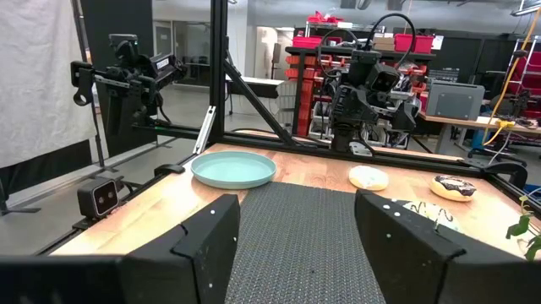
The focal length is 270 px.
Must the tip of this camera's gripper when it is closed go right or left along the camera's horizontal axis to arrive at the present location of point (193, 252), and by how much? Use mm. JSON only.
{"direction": "left", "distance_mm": 28}

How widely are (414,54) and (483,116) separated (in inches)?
28.72

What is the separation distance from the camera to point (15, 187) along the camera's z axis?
1.89 meters

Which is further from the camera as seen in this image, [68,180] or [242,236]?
[68,180]

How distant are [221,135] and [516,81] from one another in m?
3.93

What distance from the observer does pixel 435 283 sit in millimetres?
62

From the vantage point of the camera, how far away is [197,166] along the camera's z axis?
59.2 cm

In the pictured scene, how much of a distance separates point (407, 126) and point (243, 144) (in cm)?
43.1

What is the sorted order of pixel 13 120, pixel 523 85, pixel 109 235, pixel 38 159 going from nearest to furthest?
pixel 109 235 < pixel 13 120 < pixel 38 159 < pixel 523 85

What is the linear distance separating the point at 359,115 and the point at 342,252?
0.28 m

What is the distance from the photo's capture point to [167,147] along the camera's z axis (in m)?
3.25

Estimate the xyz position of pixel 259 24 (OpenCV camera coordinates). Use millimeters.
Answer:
(-223, -2299, 4858)

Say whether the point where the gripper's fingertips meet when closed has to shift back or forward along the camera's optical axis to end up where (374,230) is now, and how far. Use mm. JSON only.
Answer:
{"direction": "back", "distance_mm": 20}

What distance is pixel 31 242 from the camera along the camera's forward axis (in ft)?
5.09

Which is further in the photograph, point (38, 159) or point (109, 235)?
point (38, 159)

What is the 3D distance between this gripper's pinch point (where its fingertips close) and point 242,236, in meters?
0.30

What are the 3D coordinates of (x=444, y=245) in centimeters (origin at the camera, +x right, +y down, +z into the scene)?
(4.0, 2.1, 6.3)

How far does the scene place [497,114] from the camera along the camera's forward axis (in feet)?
7.15

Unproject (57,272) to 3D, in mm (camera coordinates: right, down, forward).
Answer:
(-28, 15, 35)

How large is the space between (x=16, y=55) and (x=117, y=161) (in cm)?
118.9

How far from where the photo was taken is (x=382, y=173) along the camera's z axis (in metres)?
0.60

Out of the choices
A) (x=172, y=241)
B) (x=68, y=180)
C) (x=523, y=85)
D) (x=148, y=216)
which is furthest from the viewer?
(x=523, y=85)

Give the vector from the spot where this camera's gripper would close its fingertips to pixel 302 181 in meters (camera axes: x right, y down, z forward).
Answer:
(0.055, 0.042, 0.479)

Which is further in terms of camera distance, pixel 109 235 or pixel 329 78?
pixel 329 78

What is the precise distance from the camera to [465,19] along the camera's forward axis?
3.92 meters

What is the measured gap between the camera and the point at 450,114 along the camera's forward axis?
2.04m

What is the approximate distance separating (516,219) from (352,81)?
0.41 meters
